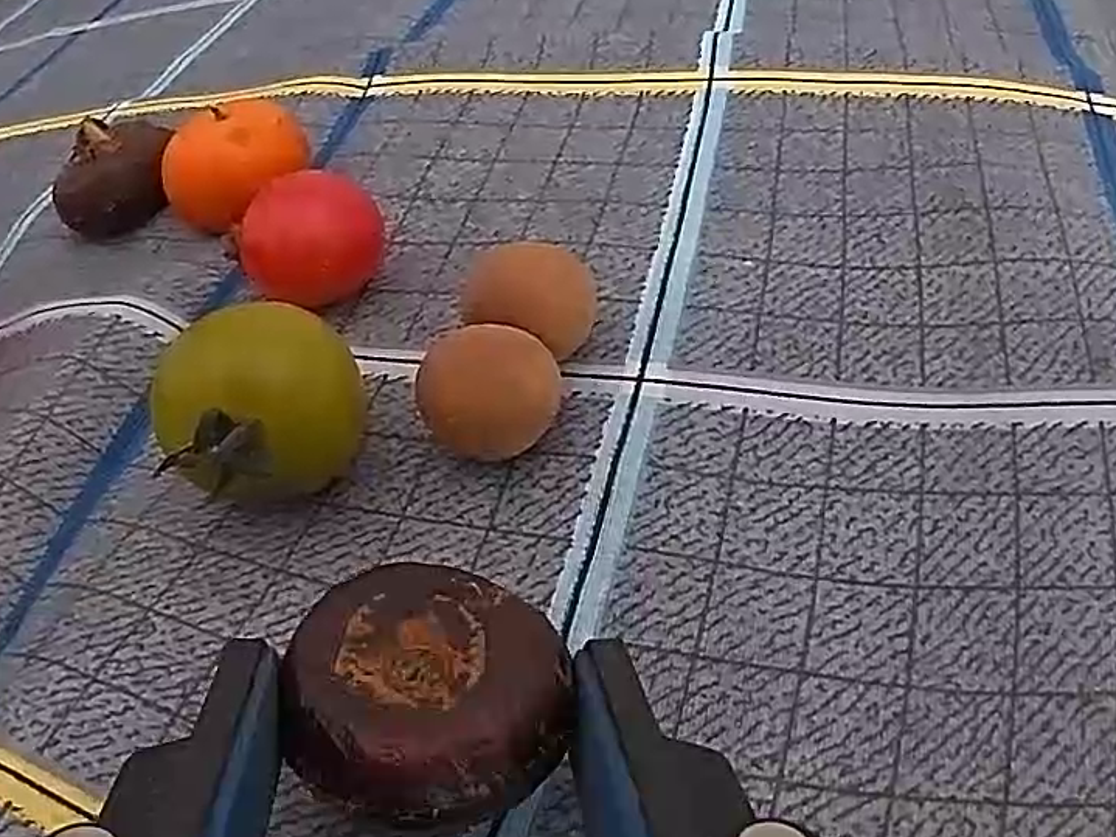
- Hey, how wide's the green fruit at <261, 409>? Reply in plain English.
- For the green fruit at <261, 409>, the width is 1.5 inches.
- How far away from the viewer does the dark brown round fruit at <426, 688> sit? Reply in plain English.
- The dark brown round fruit at <426, 688> is at a depth of 4.3 inches.
- For this image, determine the depth of the green fruit at <261, 409>. Reply in plain English.
- The green fruit at <261, 409> appears at a camera distance of 6.1 inches.
